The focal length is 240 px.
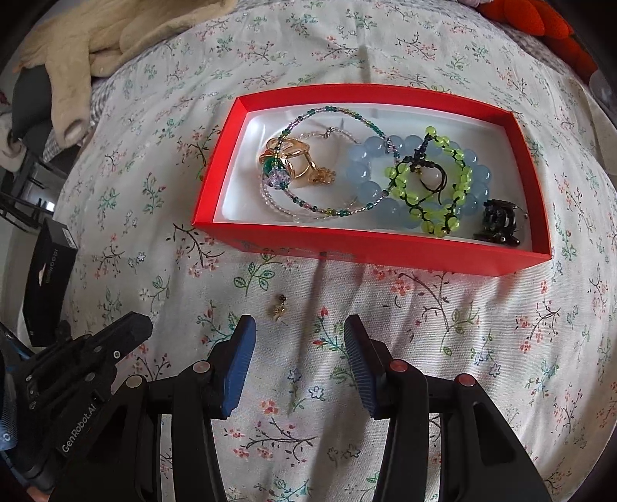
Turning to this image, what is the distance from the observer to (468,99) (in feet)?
0.28

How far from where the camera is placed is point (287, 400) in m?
0.13

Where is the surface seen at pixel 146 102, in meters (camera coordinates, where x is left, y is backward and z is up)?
(0.254, -0.260, 0.260)

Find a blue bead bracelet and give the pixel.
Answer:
(366,170)

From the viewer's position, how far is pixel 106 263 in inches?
7.08

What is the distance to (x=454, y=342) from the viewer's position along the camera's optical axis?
115 mm

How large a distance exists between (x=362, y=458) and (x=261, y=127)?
0.22 meters

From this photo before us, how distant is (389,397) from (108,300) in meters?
0.24

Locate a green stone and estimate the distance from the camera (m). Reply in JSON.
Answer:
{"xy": [269, 165], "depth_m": 0.116}

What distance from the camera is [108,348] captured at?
0.330ft

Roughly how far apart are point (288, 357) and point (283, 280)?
49mm

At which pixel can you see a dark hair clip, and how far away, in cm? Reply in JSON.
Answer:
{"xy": [501, 224], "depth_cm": 7.8}

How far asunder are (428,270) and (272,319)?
0.10 m

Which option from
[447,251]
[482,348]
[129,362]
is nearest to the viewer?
[447,251]

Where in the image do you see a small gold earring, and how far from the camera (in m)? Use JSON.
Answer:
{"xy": [278, 308], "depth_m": 0.147}

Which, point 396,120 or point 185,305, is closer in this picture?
point 396,120

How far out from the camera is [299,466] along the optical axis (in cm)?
11.4

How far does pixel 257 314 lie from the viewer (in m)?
0.15

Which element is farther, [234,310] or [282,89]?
[234,310]

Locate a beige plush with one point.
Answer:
(77, 58)

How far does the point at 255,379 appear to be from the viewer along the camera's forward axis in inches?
5.44

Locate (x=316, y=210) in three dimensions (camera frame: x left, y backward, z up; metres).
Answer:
(-0.006, -0.104, 0.023)

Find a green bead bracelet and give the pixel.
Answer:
[432,193]
